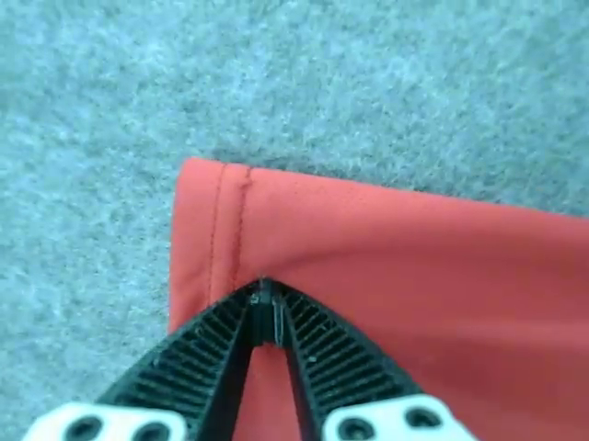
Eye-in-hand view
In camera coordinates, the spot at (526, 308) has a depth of 10.9 centimeters.
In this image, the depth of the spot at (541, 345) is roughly 10.9 centimeters.
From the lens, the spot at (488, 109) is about 10.8 centimeters away.
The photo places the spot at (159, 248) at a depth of 12.4 centimeters.
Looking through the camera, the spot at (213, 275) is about 11.8 centimeters away.
